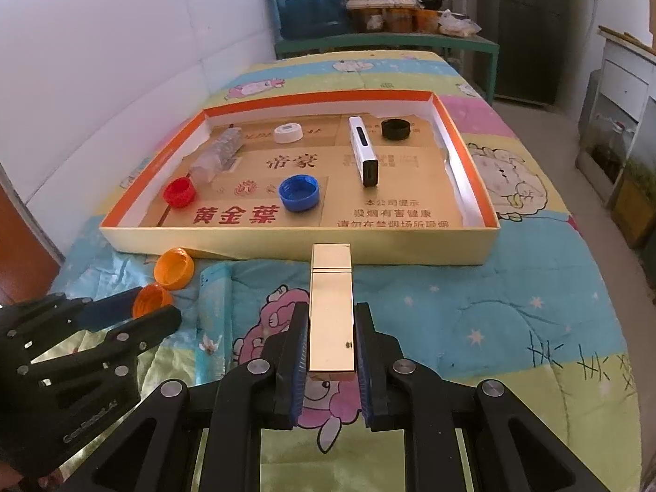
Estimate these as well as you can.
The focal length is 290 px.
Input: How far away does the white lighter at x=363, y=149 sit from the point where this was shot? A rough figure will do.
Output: about 219 mm
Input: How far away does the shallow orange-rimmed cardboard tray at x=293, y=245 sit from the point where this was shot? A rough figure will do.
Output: about 170 mm
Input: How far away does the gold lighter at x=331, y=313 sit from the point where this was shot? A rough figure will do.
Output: about 113 mm
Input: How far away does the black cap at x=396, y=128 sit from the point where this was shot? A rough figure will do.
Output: about 282 mm
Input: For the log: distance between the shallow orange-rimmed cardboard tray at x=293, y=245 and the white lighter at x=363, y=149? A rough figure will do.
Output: about 100 mm
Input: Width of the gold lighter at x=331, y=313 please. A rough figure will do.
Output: about 18 mm
